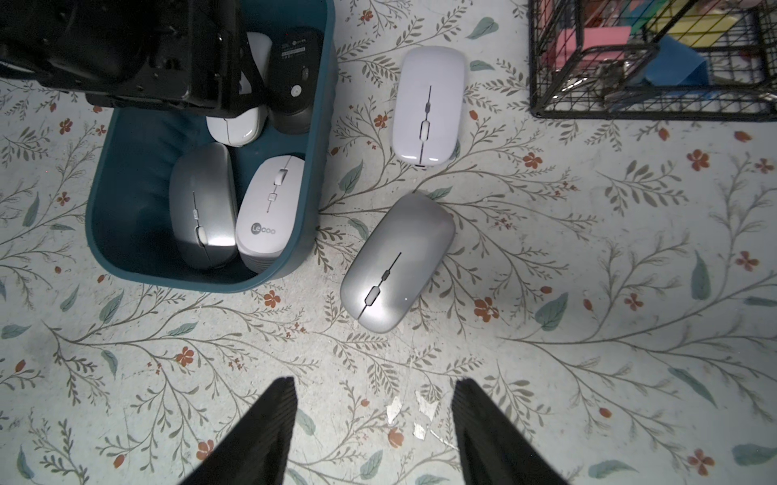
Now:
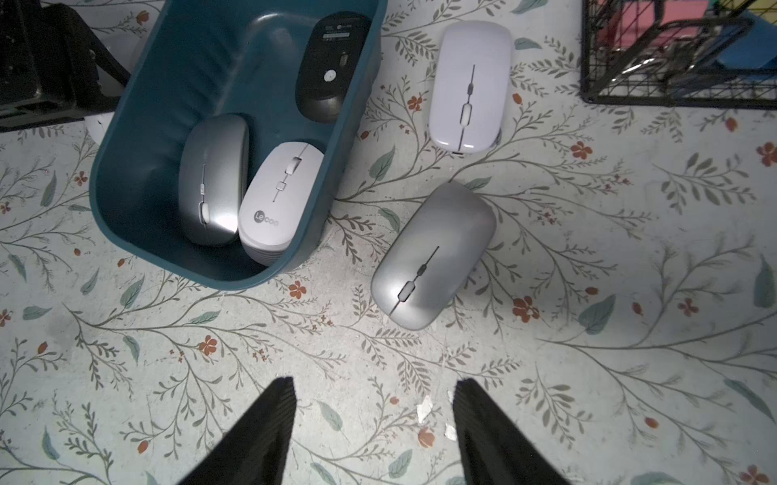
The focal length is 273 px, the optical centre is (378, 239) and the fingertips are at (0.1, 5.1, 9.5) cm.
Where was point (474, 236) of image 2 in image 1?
[437, 242]
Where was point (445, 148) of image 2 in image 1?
[409, 161]
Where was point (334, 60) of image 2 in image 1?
[297, 75]
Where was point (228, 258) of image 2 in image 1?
[222, 273]
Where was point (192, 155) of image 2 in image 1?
[180, 185]
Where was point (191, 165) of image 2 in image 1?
[181, 194]
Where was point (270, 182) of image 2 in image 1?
[262, 195]
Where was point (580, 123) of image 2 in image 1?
[530, 136]
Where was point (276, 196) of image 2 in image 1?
[269, 206]
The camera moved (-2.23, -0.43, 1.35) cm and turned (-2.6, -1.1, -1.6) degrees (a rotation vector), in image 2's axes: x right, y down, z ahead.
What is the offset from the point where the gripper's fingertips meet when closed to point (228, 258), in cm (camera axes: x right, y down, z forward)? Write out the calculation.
In image 1: (222, 273)
Lens distortion: small
With the camera's turn undone = (222, 273) rotated by (2.6, 1.1, 1.6) degrees = (229, 256)
Shift in y = 256 − 258 = -2 px, too small to triangulate
Estimated depth ≈ 22.1 cm
Right of the camera = (x − centre x) × depth / focal length = (228 − 378) × 22.1 / 273 = -12.1 cm
Down from the camera = (y − centre y) × depth / focal length = (258 − 239) × 22.1 / 273 = 1.5 cm
From the fingertips = (right, down, depth) − fingertips = (-12.1, 1.5, 22.1) − (0.1, 5.1, 9.5) = (-12.2, -3.6, 12.6) cm
Would closing now pinch that exact spot? no
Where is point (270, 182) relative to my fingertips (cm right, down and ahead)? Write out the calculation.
In image 1: (262, 195)
Lens distortion: small
With the camera's turn undone = (262, 195) rotated by (2.6, 1.1, 1.6) degrees = (269, 179)
Shift in y = 179 − 182 = -3 px, too small to triangulate
Estimated depth ≈ 21.4 cm
Right of the camera ≈ -8.4 cm
Down from the camera ≈ -4.1 cm
From the fingertips = (right, down, depth) − fingertips = (-8.4, -4.1, 21.4) − (0.1, 5.1, 9.5) = (-8.5, -9.2, 11.9) cm
Would closing now pinch that exact spot? no
